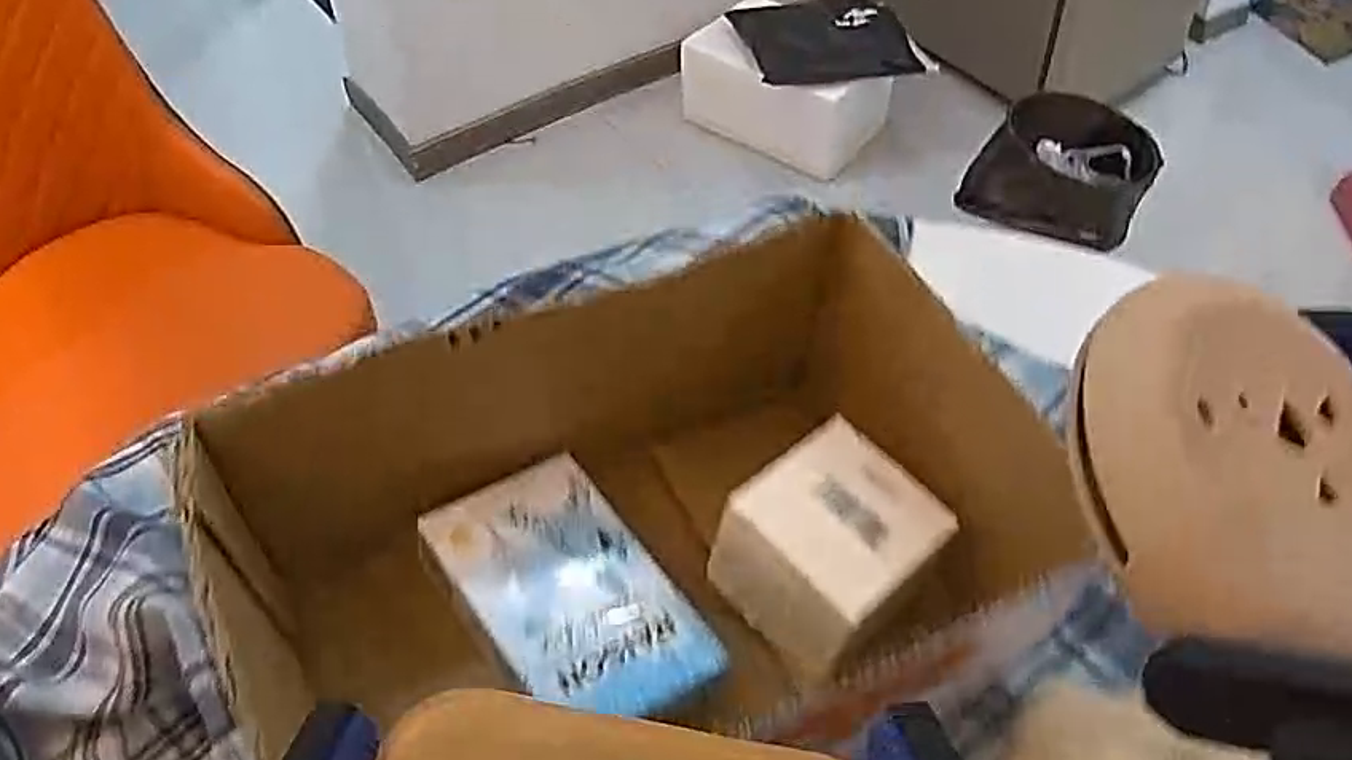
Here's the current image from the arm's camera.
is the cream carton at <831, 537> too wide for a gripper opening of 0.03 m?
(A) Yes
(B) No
(A)
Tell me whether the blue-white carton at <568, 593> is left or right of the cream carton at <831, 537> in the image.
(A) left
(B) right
(A)
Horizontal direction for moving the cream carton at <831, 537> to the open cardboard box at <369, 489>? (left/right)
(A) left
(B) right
(A)
